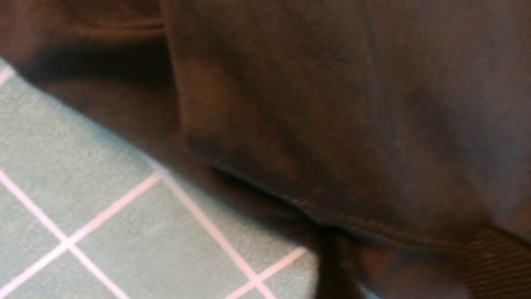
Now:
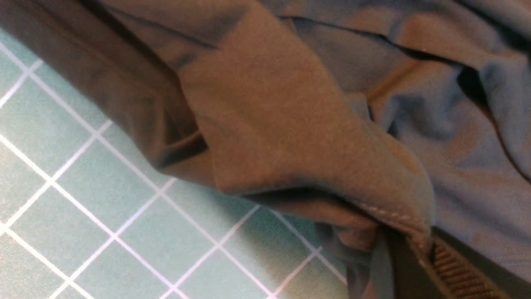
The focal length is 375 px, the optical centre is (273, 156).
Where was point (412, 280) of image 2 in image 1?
on the gripper
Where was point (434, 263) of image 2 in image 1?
on the gripper
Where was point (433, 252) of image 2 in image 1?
on the gripper
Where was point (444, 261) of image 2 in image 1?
on the gripper
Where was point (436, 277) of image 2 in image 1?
on the gripper
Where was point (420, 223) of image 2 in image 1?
moved
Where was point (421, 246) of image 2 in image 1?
on the gripper
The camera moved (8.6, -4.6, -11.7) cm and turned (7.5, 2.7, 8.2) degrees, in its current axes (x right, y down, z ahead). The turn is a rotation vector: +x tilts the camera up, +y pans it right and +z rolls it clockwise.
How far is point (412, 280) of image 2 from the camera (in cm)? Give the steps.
Match in image 1: it moves with the camera, so can't triangulate
Depth by eye ≈ 8.2 cm
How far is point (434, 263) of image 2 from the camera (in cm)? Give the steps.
Match in image 1: it moves with the camera, so can't triangulate
Depth by eye ≈ 8.8 cm
